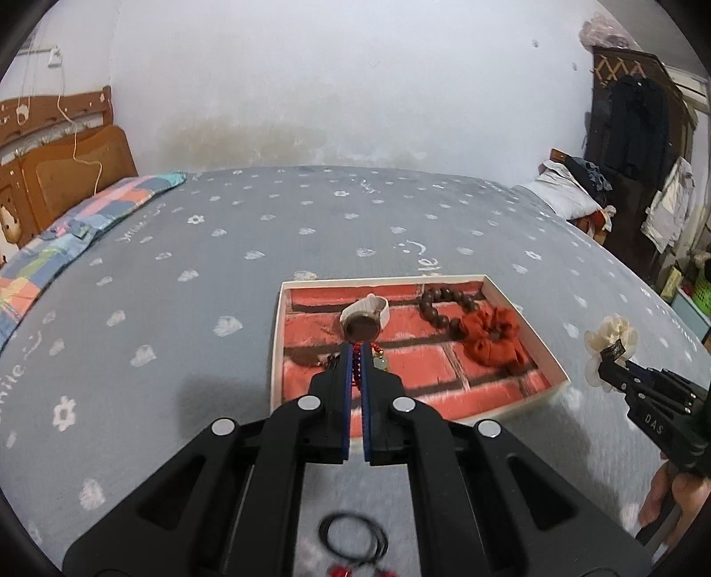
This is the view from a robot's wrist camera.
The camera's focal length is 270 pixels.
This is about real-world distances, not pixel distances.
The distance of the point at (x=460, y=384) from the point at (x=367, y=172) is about 42.4 inches.
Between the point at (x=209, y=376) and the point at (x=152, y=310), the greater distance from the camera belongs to the point at (x=152, y=310).
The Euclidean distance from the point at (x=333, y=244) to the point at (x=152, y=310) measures 14.6 inches.
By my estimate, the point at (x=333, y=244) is 22.3 inches from the camera.
